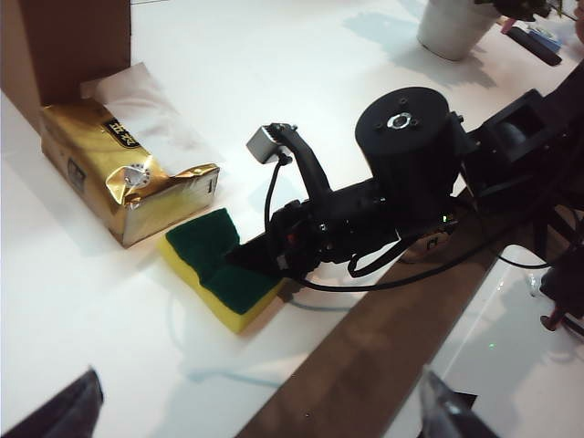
**Question:** How far and in which direction is the sponge from the gripper's fingertips? Give it as x, y, z in cm using camera axes x right, y down, z forward.
**Answer:** (-4.5, 2.3, 25.2)

**Question:** What are the coordinates, in cm, of the tissue pack in a camera-centered frame with axes x right, y down, z forward?
**Answer:** (-14.6, -3.1, 34.3)

